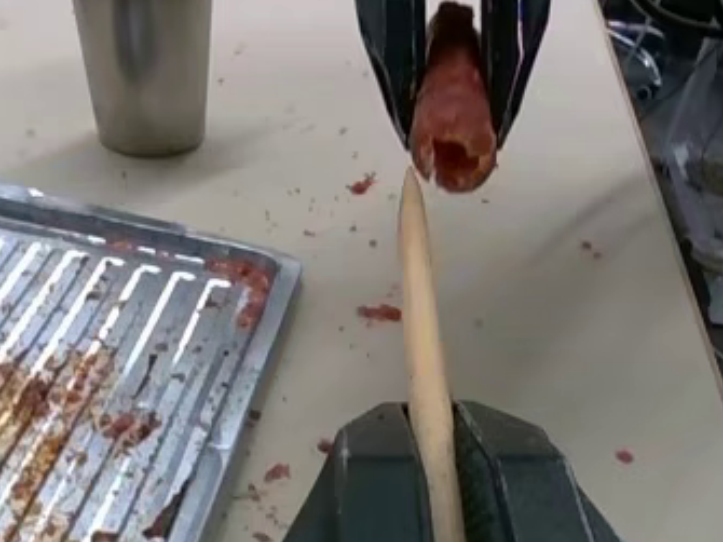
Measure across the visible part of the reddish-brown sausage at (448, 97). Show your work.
Actual size ≈ 1.3 cm
Edge pixels: (417, 97), (486, 97)
Size in the image = 486 - 417 = 69 px
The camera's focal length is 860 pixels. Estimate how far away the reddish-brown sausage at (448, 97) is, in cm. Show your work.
Distance = focal length · actual size / size in the image = 860 · 1.3 / 69 = 16.2 cm
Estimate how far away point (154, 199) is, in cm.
34.3
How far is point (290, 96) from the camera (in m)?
0.43
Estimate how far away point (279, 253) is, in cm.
30.6
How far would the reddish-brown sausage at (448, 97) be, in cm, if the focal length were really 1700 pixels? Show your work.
Distance = focal length · actual size / size in the image = 1700 · 1.3 / 69 = 32.0 cm
